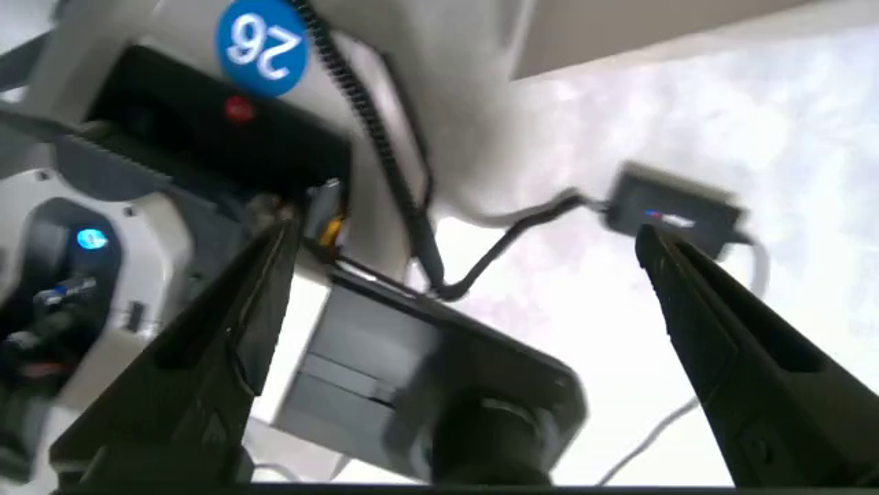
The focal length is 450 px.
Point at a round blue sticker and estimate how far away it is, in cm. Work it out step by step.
Position in the image: (261, 29)
Edges: (217, 48), (308, 48)
Span in the image = 308 − 217 = 91 px
True span ≈ 9.5 cm
Depth = focal length × true span / span in the image = 450 × 9.5 / 91 = 47.0 cm
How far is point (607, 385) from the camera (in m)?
0.872
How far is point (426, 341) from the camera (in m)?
0.337
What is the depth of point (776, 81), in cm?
68.4
